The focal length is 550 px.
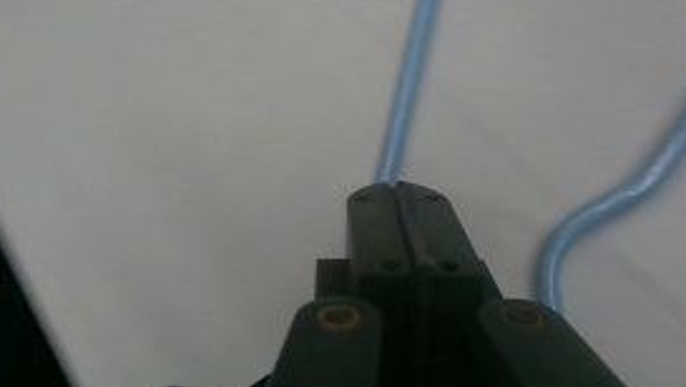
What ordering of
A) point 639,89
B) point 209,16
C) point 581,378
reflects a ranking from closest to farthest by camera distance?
point 581,378
point 639,89
point 209,16

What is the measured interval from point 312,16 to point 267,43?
1.5 cm

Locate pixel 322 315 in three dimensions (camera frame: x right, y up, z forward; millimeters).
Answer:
(-3, -16, 71)

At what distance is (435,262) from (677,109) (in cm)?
8.1

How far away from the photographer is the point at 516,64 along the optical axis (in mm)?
136

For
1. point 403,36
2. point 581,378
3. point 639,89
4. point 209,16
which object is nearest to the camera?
point 581,378

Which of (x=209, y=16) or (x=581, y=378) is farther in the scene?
(x=209, y=16)

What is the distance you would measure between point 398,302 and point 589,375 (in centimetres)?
2.6

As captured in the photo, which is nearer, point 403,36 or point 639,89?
point 639,89

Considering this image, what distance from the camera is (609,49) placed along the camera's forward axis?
12.9 centimetres

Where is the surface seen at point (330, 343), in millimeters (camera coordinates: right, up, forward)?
(-1, -18, 65)

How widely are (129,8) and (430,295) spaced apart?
15.2 cm

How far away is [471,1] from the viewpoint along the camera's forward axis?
0.142m

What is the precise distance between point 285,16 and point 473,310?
0.369 feet

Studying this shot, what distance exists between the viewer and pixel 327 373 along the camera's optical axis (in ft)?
0.198

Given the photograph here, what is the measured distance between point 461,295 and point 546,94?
7.5 centimetres

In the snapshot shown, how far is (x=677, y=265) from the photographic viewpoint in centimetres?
11.7

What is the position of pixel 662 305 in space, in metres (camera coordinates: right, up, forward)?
(0.069, -0.024, 0.117)

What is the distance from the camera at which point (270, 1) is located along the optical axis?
162 mm

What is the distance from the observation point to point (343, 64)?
15.1 centimetres

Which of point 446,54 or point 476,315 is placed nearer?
point 476,315

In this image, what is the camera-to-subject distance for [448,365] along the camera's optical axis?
0.256ft

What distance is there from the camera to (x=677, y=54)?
12.4 centimetres
